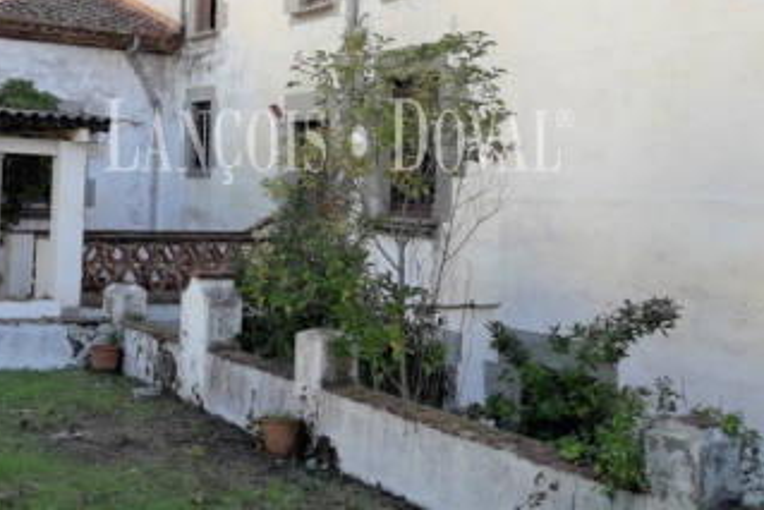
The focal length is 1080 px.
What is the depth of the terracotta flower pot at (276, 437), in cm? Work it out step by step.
Opposite edges: (258, 432), (300, 432)
Real size ≈ 29.6 cm
Apparent size = 300 - 258 = 42 px
Distance from the camera = focal length · real size / apparent size = 1080 · 29.6 / 42 = 761.1 cm
